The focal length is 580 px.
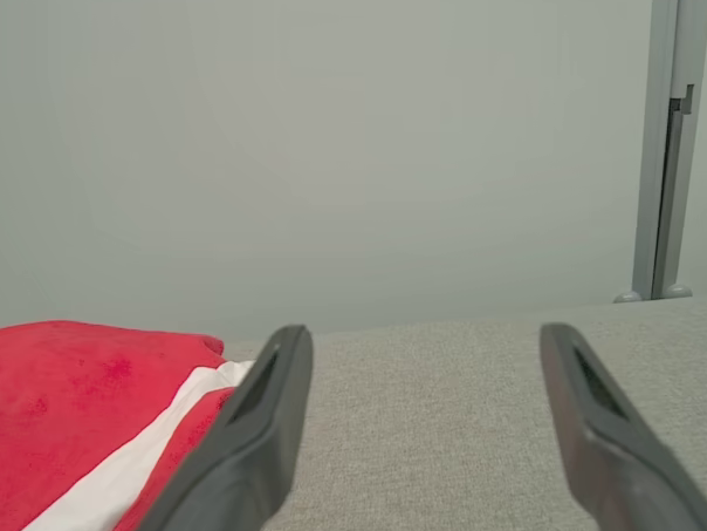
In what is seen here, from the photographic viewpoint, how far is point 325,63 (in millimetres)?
639

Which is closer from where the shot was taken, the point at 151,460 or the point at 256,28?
the point at 151,460

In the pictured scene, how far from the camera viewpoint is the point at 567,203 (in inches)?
26.85

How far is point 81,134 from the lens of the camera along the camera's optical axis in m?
0.685

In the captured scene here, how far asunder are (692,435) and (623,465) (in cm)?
26.4

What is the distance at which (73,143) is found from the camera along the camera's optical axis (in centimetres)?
69.0

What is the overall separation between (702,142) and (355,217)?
1.423 ft

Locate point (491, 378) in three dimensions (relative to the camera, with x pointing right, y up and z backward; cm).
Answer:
(8.8, -7.3, -36.7)

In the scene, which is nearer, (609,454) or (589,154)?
(609,454)

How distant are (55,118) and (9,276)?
0.215 metres

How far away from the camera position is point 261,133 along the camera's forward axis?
67.4 cm

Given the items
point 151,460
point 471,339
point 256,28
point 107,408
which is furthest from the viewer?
point 256,28

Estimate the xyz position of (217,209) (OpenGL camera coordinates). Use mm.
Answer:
(-160, 66, -714)

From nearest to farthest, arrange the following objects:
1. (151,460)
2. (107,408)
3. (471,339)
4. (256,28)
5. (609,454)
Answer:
(609,454) < (151,460) < (107,408) < (471,339) < (256,28)

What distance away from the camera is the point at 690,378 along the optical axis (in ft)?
1.069

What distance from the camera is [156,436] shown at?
271 millimetres

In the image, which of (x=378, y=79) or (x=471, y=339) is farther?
(x=378, y=79)

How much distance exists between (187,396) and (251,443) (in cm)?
23.7

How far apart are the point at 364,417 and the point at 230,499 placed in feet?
0.937

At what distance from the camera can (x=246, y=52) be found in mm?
639

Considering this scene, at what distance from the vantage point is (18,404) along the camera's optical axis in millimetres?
295

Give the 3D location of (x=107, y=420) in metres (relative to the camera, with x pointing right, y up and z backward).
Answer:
(-0.116, -0.074, -0.292)

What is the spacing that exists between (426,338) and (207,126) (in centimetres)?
38.6
